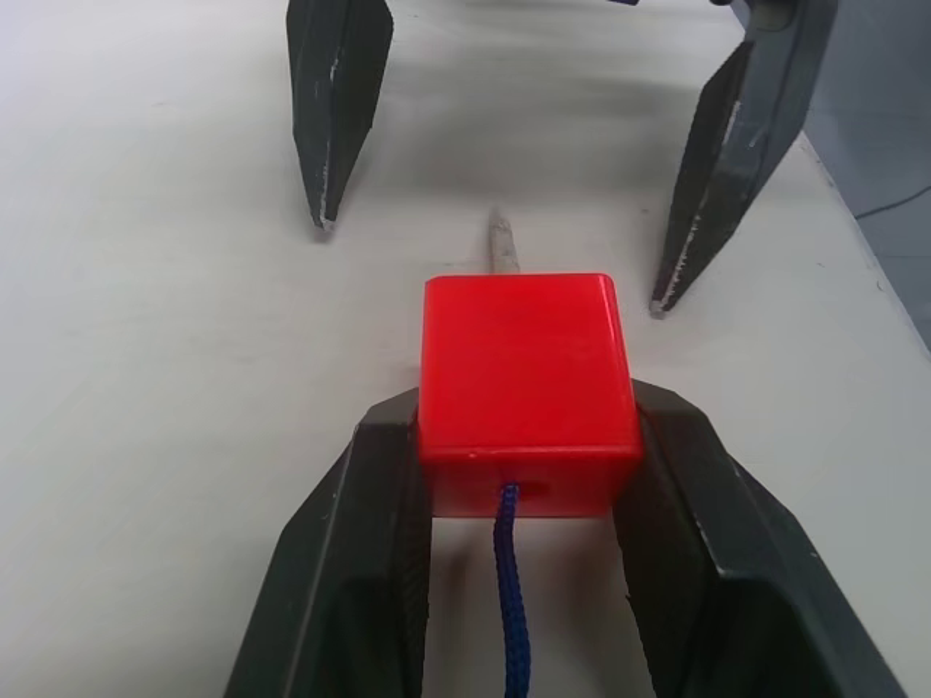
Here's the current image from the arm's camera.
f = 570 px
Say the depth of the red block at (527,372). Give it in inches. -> 3.1 in
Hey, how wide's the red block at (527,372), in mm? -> 29 mm
